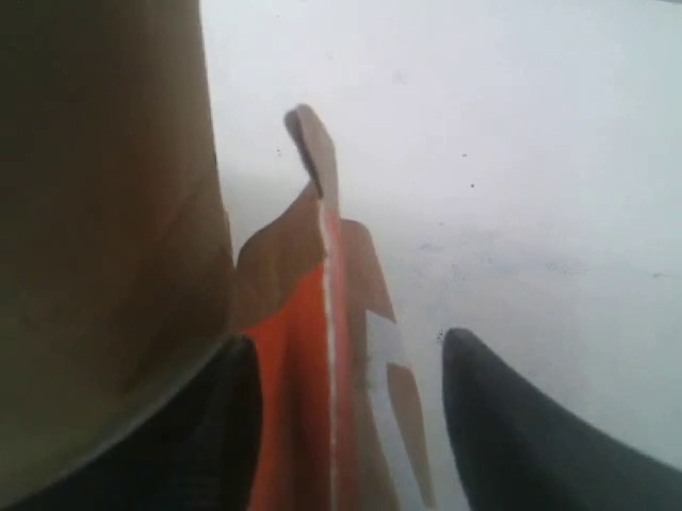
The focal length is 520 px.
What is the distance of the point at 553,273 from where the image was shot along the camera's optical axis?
29.8 centimetres

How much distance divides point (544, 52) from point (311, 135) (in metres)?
0.190

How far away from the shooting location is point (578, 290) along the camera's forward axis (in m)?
0.293

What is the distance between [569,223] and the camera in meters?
0.317

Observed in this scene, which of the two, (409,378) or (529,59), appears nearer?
(409,378)

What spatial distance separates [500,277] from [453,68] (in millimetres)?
171

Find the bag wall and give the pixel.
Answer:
[96,213]

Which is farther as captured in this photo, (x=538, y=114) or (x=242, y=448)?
(x=538, y=114)

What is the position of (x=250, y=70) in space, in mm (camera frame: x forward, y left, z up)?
(382, 65, 118)

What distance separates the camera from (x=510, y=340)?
0.277 meters

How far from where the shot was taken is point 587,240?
0.310 metres

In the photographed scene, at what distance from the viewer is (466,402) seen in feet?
0.326

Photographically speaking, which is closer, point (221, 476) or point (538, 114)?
point (221, 476)

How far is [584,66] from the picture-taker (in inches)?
15.28

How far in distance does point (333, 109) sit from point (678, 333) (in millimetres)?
245

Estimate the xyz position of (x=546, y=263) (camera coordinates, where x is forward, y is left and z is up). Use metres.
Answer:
(0.301, -0.118, -0.017)

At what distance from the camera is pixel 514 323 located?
0.925 ft

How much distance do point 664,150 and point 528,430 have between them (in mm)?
339
